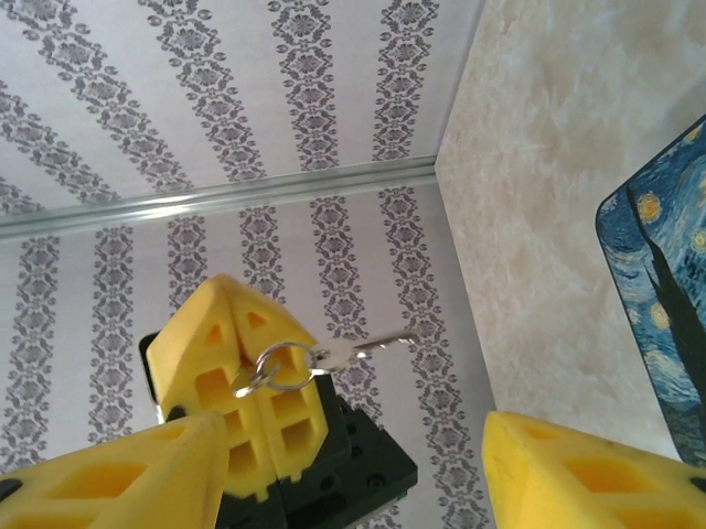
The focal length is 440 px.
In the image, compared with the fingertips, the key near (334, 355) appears higher.
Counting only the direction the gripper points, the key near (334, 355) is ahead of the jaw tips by 44 millimetres.
